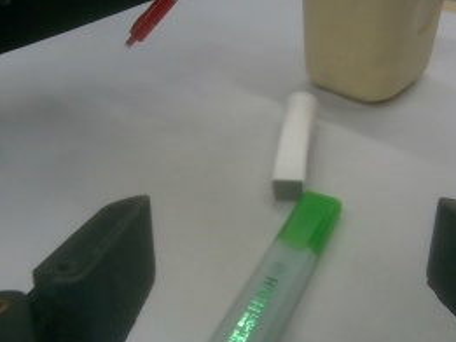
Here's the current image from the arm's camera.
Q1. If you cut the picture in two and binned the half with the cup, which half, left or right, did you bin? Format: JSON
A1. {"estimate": "right"}

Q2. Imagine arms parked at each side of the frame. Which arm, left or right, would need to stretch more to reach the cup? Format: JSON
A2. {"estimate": "left"}

